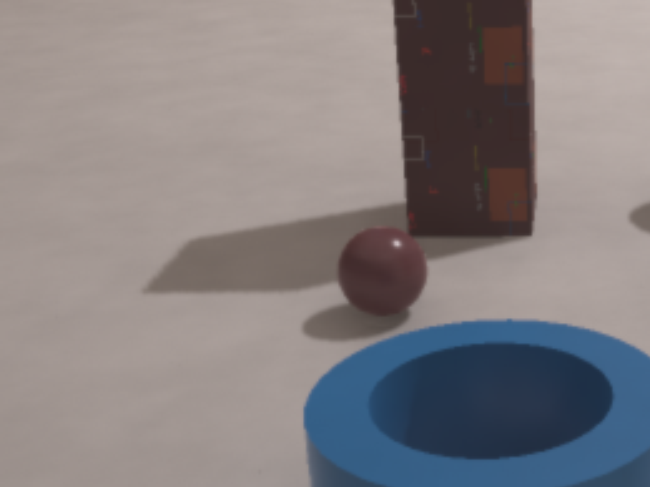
What's the z-distance of the surface at <543, 38> from the camera?
A) 97 inches
B) 46 inches

B) 46 inches

how far away is the surface at <86, 465> from the camera in this shot
A) 5 inches
B) 17 inches
C) 9 inches

B) 17 inches

Tell me the distance between the camera and the surface at <478, 430>.
A) 16 inches
B) 69 inches
C) 42 inches
D) 26 inches

A) 16 inches

How far into the scene is the surface at <26, 433>, counting from the camera?
A) 27 inches
B) 13 inches
C) 19 inches
D) 40 inches

C) 19 inches

Report the depth value at the surface at <553, 169>.
A) 29 inches
B) 14 inches
C) 20 inches

A) 29 inches

The surface at <495, 390> — depth?
A) 11 inches
B) 16 inches
C) 8 inches
D) 5 inches

B) 16 inches

From where this photo was taken, how far away is the surface at <432, 428>?
A) 43 inches
B) 26 inches
C) 16 inches
D) 10 inches

C) 16 inches

